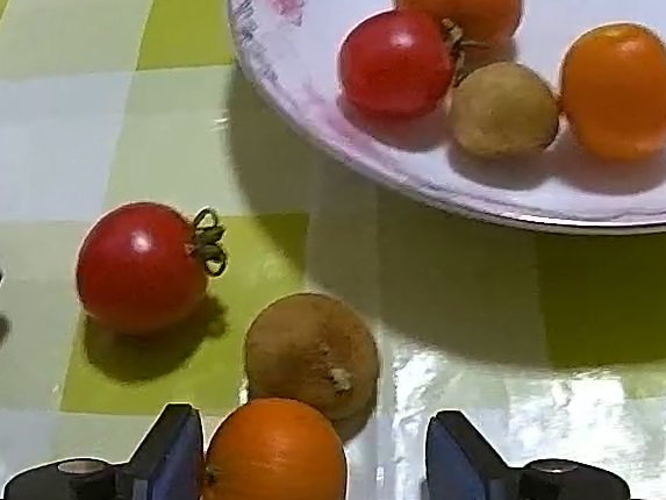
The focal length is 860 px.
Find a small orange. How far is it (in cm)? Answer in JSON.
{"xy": [622, 91], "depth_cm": 19.3}
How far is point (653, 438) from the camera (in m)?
0.173
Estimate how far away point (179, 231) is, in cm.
19.2
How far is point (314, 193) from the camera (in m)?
0.226
